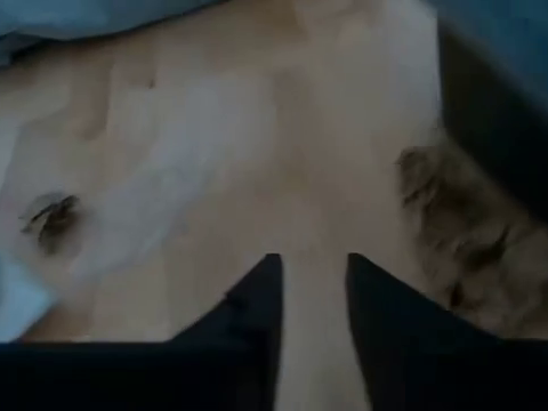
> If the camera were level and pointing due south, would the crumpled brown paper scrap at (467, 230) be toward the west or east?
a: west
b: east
a
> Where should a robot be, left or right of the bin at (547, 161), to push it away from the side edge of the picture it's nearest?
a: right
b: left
a
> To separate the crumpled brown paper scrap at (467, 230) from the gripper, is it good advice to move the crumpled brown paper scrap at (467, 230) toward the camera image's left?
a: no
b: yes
a
